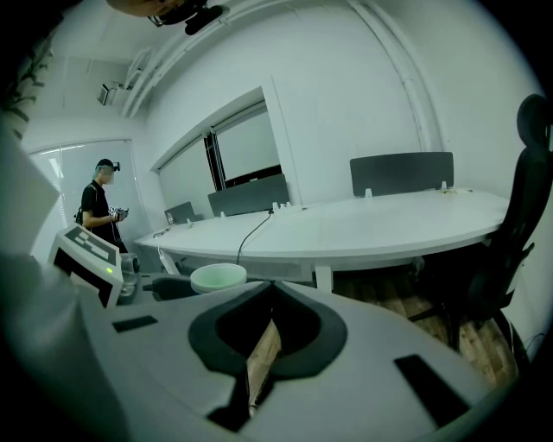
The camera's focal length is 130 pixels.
**What is the direct line distance between the surface at <239, 176> and the surface at <223, 249>?
Options: 177.4 cm | 55.2 cm | 99.0 cm**
99.0 cm

**Measure how far the surface at <385, 254> and the surface at <269, 163> are from each other.
Options: 31.3 cm | 58.9 cm | 16.6 cm | 111.0 cm**
111.0 cm

**Which is further off, the surface at <223, 249> or the surface at <160, 208>?
Options: the surface at <160, 208> | the surface at <223, 249>**
the surface at <160, 208>

